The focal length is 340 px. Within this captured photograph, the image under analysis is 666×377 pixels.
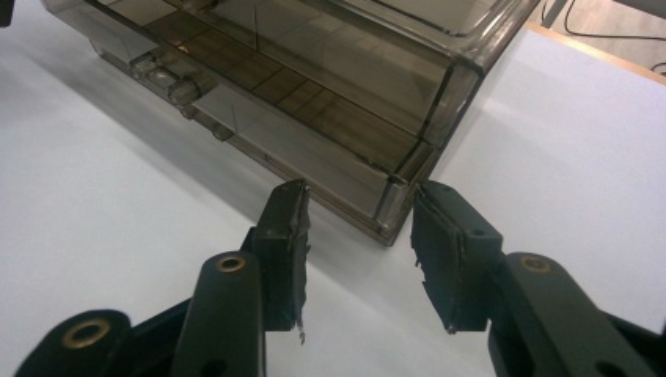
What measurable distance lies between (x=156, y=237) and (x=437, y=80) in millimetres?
143

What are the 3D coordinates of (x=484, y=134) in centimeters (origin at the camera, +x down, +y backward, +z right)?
(-3.5, -22.2, 9.9)

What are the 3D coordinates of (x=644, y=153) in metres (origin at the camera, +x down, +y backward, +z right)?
(-0.023, -0.224, 0.207)

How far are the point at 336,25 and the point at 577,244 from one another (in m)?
0.169

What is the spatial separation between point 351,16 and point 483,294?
8.1cm

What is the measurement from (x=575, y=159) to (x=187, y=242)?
235 mm

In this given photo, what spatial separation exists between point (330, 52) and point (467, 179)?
0.404 feet

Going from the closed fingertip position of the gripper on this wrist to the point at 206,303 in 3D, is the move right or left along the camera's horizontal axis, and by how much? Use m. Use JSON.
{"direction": "left", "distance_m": 0.030}

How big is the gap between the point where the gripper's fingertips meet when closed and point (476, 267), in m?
0.046

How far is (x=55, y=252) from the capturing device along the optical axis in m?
0.155

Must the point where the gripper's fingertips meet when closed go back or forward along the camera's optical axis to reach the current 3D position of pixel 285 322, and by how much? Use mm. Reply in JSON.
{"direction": "back", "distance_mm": 36}

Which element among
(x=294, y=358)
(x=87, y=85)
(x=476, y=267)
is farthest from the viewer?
(x=87, y=85)

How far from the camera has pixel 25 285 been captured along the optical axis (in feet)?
0.481

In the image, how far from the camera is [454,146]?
213 millimetres

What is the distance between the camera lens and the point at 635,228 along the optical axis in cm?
18.8

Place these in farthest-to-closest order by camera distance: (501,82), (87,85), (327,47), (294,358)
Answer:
1. (501,82)
2. (87,85)
3. (294,358)
4. (327,47)

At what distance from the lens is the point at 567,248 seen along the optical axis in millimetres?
178

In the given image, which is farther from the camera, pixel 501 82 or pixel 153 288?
pixel 501 82

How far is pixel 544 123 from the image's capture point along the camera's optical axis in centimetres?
23.3

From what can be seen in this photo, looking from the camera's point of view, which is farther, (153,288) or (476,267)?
(153,288)

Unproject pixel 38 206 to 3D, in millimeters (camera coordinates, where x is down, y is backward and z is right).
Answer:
(9, -168, -145)

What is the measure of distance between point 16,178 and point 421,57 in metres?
0.207

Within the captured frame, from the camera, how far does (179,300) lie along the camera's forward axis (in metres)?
0.148

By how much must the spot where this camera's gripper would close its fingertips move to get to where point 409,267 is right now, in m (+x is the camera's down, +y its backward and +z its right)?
(0.032, -0.053, 0.028)

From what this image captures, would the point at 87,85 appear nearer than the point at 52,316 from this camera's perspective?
No

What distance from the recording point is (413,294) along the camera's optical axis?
158mm

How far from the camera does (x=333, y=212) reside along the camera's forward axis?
17.8cm
